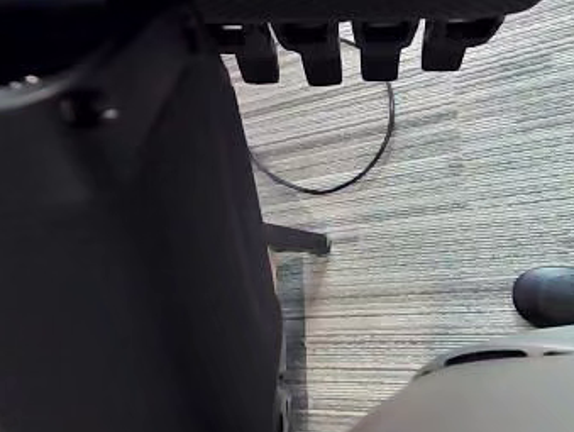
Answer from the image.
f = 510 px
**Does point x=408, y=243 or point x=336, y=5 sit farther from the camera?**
point x=408, y=243

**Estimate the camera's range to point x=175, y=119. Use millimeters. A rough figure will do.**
50 mm

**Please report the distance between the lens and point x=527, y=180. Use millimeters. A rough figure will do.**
556 mm

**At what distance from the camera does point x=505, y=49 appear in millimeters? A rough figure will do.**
580 mm

